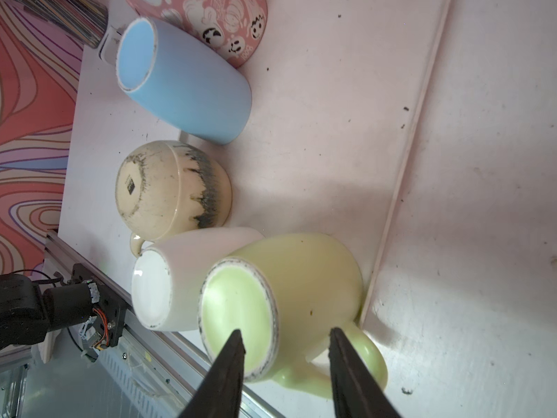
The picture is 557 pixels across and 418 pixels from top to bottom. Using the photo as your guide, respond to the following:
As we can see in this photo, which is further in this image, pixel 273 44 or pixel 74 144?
pixel 74 144

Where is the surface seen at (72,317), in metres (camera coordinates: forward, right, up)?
(0.381, -0.330, -0.164)

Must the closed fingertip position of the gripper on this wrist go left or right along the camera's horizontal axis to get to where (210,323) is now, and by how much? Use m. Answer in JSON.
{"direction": "left", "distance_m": 0.038}

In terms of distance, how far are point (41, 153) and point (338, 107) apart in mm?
709

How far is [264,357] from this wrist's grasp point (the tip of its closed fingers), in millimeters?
22

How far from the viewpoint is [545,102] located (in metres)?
0.14

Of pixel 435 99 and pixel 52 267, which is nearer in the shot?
pixel 435 99

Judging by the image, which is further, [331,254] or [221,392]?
[331,254]

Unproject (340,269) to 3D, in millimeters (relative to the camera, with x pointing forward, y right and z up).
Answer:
(161, 43, -40)

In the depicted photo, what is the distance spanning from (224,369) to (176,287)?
9.7 cm

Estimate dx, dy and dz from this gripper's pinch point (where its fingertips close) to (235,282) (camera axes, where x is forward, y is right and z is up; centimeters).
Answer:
(2.8, -2.3, 1.4)

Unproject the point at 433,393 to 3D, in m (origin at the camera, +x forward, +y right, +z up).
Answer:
(0.159, 0.107, -0.119)

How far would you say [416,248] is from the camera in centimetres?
16.9

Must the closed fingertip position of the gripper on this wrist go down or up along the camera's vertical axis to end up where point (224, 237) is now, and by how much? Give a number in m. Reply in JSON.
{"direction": "up", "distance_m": 0.028}

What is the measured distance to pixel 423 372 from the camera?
16.3 centimetres

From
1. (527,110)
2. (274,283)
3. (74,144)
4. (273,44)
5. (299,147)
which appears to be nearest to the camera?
(274,283)

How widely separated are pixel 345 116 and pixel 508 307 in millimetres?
167

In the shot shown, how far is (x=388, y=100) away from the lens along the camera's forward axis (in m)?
0.18

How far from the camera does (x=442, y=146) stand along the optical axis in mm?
164

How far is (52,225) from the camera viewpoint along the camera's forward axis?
0.60 meters

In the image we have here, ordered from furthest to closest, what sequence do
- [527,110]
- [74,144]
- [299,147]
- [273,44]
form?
[74,144]
[273,44]
[299,147]
[527,110]

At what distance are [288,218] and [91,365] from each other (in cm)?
47.1

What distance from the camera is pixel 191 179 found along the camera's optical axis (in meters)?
0.22

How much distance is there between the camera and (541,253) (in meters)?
0.14

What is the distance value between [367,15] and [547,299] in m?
0.23

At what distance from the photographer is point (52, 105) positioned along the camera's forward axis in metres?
0.56

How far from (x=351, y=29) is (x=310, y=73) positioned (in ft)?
0.15
